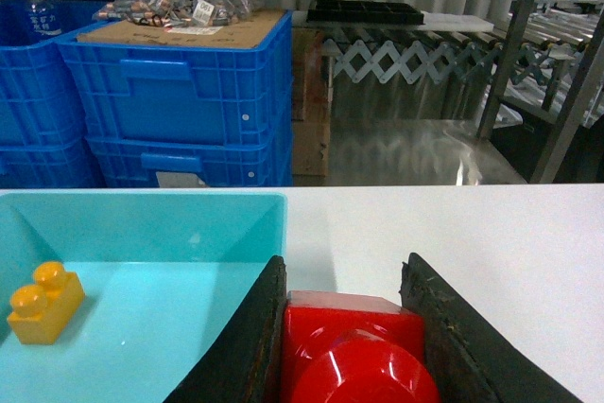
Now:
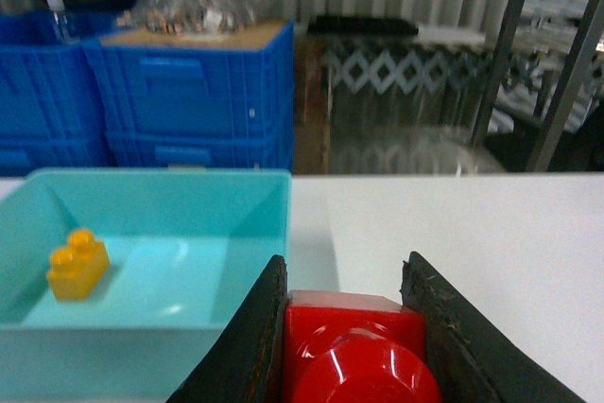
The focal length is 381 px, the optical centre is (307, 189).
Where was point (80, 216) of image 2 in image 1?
[53, 240]
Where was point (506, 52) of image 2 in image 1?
[517, 42]
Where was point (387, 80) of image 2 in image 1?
[390, 71]
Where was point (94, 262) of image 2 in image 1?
[65, 298]
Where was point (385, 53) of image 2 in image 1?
[388, 42]
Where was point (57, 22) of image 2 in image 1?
[34, 11]
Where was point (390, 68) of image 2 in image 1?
[394, 58]
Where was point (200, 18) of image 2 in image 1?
[190, 8]
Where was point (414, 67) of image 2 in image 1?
[419, 57]
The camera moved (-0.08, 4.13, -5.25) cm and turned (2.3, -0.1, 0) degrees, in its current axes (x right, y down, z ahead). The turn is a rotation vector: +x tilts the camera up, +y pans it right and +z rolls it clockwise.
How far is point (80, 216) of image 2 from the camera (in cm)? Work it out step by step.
Same point in image 1: (53, 240)
Lens distortion: small
With the camera's turn undone = (53, 240) rotated by (-2.3, 0.1, 0) degrees = (52, 256)
Shift in y = 256 - 216 = 40 px
Pixels from centre = 256 - 189 = 67 px
Depth = (focal length * move down - pixels from centre * move ahead) / shift = (381 * 4.13 - 67 * (-5.25)) / 40 = (1573.53 - (-351.75)) / 40 = 1925.28 / 40 = 48.1 cm
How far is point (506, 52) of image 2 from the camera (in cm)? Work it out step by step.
Same point in image 1: (517, 42)
Lens distortion: small
With the camera's turn undone = (517, 42) rotated by (-2.3, 0.1, 0) degrees = (515, 59)
Shift in x = 515 - 506 = 9 px, too small to triangulate
Estimated depth ≈ 126.0 cm
